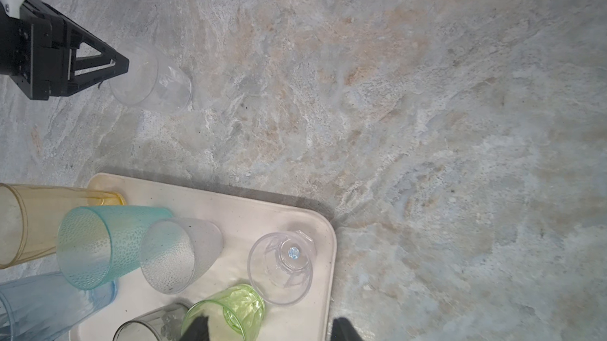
Figure out the distance from the fingertips to the pale blue tumbler at (x=18, y=313).
34.6 centimetres.
How much farther forward along the gripper's pointing direction is the tall amber tumbler at (x=18, y=213) than the fingertips?
17.3 centimetres.
The tall amber tumbler at (x=18, y=213) - right of the hand or not? (Y/N)
N.
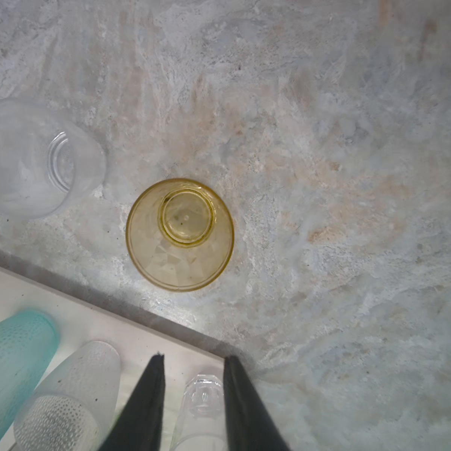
Figure out the distance from the fingertips to the tray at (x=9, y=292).
27.0 centimetres.
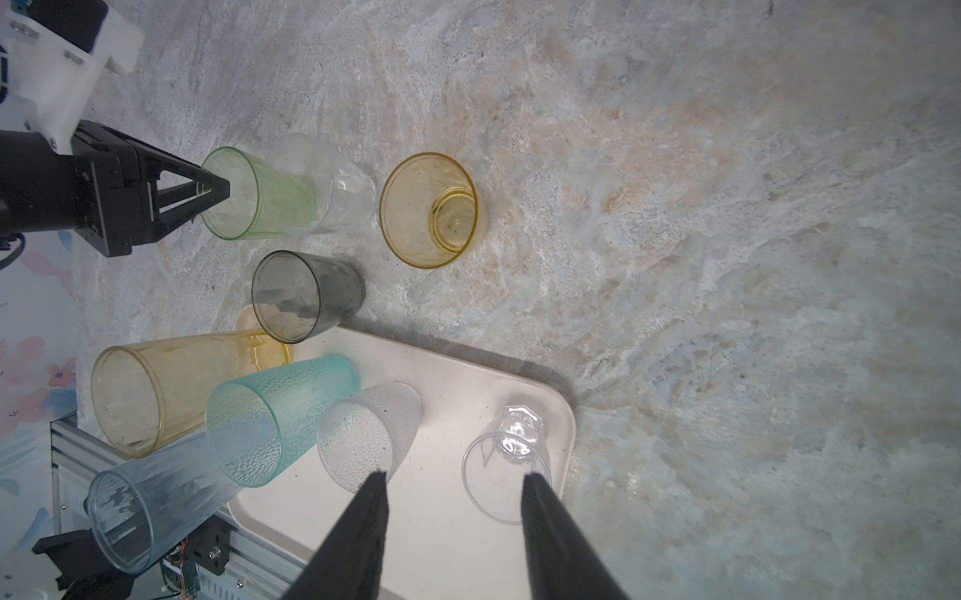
Figure out the distance from the fingertips to the pale blue tumbler at (x=265, y=409).
21.4 centimetres.
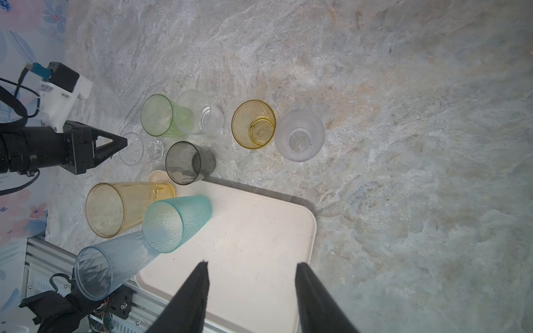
Figure out the distance from the fingertips to the tall amber tumbler at (x=117, y=202).
30.0 centimetres.
